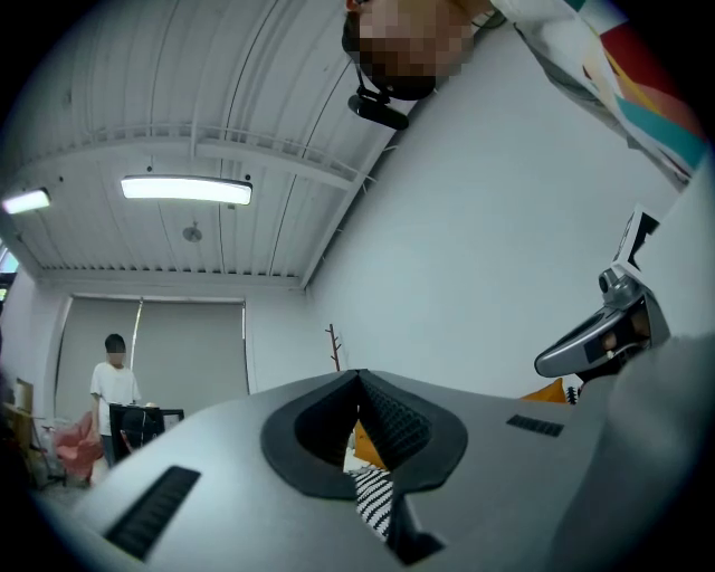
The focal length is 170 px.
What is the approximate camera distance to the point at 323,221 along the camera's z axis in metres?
2.28

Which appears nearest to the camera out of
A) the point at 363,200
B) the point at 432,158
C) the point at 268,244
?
the point at 432,158

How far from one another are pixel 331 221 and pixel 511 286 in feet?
6.38

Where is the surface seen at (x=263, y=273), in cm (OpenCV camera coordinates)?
(-170.9, -22.5, 281.8)

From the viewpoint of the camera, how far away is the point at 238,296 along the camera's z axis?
8.168 feet

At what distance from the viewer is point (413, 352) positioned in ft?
3.92

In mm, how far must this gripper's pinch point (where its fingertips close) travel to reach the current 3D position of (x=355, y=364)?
1898

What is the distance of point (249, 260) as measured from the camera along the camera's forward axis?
246.1 centimetres

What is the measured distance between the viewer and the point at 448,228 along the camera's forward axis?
1.01 m

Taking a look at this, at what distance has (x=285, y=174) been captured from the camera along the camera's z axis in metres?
1.56

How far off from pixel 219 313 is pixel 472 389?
3318mm

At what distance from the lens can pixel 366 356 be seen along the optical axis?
1650 millimetres

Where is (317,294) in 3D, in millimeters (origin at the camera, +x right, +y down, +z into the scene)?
(-667, 151, 2795)

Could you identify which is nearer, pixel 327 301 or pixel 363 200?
pixel 363 200

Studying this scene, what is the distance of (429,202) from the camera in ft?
3.71

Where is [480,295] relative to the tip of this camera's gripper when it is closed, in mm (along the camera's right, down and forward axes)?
(692, 3, 718)

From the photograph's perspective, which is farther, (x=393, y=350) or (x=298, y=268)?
(x=298, y=268)

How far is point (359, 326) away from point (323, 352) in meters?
1.14

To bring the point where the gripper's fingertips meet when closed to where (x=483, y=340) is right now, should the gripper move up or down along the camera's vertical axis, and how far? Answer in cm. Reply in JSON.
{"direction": "down", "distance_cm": 25.4}

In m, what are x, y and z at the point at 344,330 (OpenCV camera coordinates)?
(-0.156, 0.553, 2.035)

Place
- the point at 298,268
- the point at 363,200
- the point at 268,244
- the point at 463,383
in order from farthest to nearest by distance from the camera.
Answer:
1. the point at 298,268
2. the point at 268,244
3. the point at 363,200
4. the point at 463,383

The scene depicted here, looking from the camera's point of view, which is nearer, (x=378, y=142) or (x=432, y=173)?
(x=432, y=173)

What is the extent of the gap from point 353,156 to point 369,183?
34.7 cm

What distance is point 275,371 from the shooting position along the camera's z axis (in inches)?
83.44

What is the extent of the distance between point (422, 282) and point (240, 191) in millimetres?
1696

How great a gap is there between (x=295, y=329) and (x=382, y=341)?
5.670ft

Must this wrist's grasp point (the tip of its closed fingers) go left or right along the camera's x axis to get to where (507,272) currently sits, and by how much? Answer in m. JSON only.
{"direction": "right", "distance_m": 0.776}
